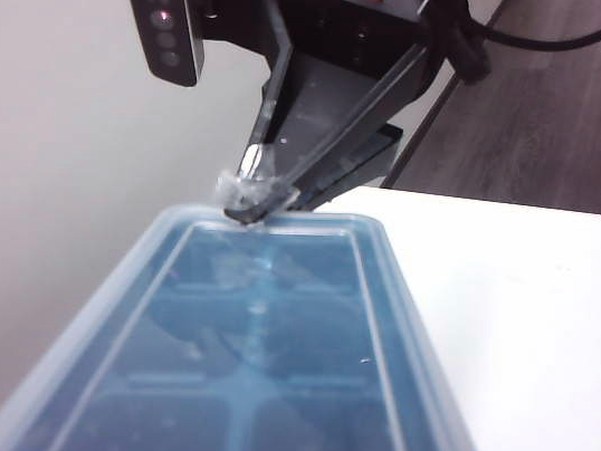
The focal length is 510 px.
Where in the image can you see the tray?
(265,314)

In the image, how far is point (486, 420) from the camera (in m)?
0.39

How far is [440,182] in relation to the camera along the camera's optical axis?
1692 millimetres

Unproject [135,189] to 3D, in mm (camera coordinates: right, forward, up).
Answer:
(-275, 845, 61)

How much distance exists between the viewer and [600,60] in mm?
2051

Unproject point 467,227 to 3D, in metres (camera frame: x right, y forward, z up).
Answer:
(0.180, 0.550, -0.002)

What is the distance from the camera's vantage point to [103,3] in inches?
29.34

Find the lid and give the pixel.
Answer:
(254, 347)

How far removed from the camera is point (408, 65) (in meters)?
0.17

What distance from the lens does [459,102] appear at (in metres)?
2.07

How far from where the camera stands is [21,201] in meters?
0.69

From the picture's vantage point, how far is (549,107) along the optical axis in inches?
73.92

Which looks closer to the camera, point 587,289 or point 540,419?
point 540,419

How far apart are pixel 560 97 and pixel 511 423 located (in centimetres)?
185.1

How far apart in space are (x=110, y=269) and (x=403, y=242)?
50.6 cm

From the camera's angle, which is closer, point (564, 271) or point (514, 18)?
point (564, 271)

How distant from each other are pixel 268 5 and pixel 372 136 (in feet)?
0.20

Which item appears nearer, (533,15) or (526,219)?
(526,219)

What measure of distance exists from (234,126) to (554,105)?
139.2 cm
